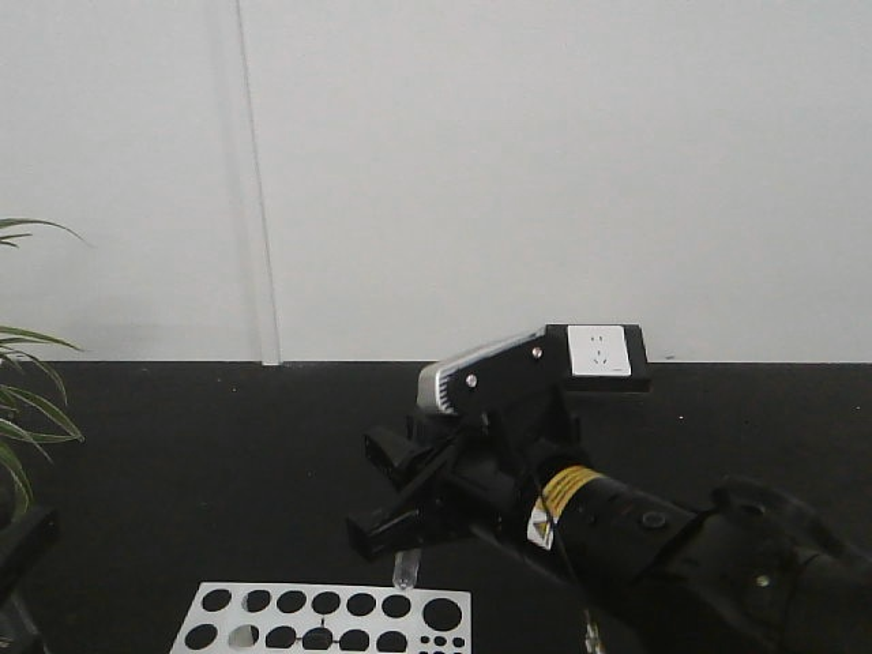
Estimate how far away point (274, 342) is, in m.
1.056
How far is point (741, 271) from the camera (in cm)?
102.3
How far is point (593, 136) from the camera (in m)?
0.933
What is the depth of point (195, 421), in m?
0.930
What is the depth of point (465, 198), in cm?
96.7
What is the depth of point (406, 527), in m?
0.354
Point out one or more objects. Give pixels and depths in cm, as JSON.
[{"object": "green potted plant", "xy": [25, 348], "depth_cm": 106.8}]
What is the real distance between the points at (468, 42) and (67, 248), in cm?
66.0
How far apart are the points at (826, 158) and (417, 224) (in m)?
0.581
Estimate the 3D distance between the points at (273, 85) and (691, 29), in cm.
55.8
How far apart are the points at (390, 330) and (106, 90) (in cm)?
52.0
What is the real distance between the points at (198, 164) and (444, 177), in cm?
35.4
